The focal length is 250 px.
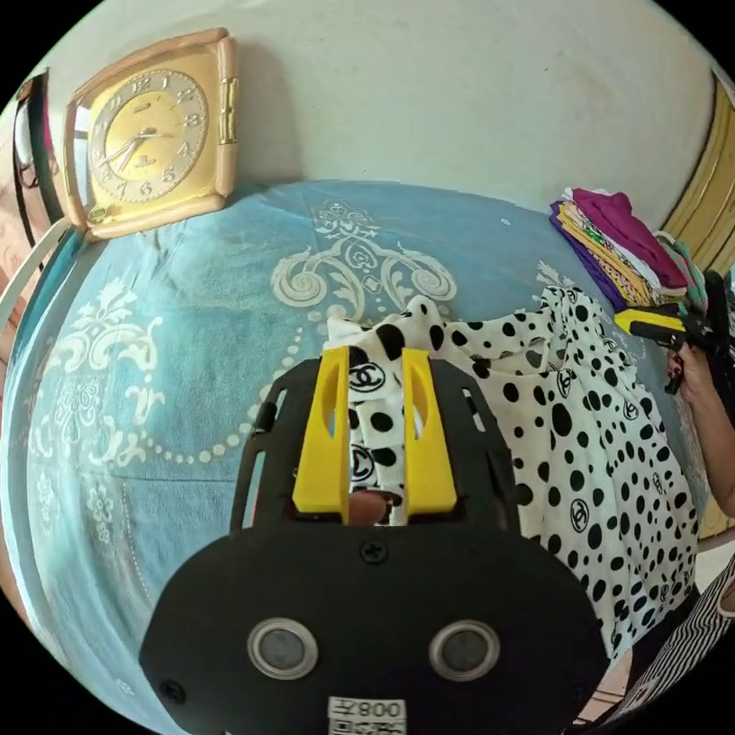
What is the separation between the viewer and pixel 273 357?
24.0cm

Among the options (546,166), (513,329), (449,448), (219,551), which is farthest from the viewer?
(546,166)

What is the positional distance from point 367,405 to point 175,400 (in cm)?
18.5

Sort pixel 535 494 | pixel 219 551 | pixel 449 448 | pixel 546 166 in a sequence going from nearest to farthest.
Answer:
pixel 219 551
pixel 449 448
pixel 535 494
pixel 546 166

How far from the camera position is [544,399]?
0.24 metres

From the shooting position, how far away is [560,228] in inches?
19.69

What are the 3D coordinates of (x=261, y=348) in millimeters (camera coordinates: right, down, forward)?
(-107, -19, 243)

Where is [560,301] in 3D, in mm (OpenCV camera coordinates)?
(314, -106, 329)

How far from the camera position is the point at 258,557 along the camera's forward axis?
0.04 meters

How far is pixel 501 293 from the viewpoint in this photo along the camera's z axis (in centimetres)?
33.8

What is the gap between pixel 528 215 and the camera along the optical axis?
0.53 m

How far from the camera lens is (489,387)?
243mm

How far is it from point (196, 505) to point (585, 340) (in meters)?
0.53

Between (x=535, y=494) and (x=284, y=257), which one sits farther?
(x=284, y=257)

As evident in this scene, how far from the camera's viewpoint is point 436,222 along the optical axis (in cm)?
40.8

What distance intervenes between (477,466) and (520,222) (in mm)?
670

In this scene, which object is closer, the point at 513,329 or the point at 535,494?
the point at 535,494

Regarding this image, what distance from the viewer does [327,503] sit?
0.205 feet

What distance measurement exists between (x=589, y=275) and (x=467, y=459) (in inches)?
27.39

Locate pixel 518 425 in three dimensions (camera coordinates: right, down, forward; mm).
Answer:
(153, 60, 225)

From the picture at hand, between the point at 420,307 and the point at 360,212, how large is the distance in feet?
0.89

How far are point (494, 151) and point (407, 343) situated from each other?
0.62m

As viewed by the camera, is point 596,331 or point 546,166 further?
point 546,166
